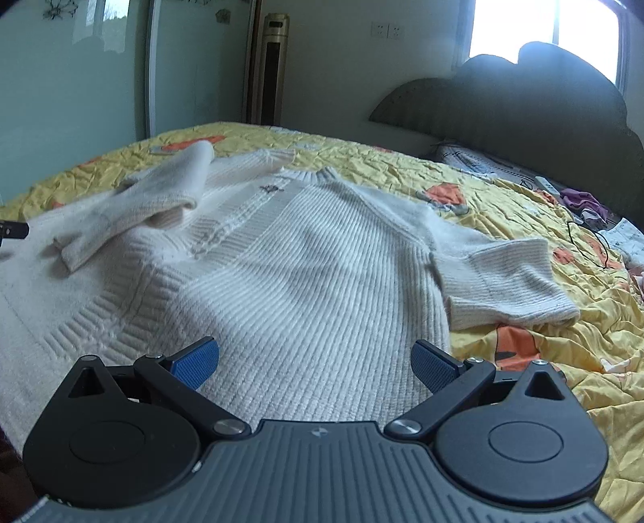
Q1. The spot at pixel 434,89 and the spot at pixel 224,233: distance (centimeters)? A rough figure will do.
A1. 143cm

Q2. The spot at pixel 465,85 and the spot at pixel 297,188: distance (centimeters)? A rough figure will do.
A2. 132cm

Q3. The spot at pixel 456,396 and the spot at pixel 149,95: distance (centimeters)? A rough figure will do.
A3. 125cm

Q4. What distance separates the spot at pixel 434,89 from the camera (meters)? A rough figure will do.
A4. 1.21m

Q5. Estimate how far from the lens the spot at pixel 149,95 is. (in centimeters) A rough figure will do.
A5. 86cm

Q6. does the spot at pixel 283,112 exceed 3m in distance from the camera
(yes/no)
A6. no

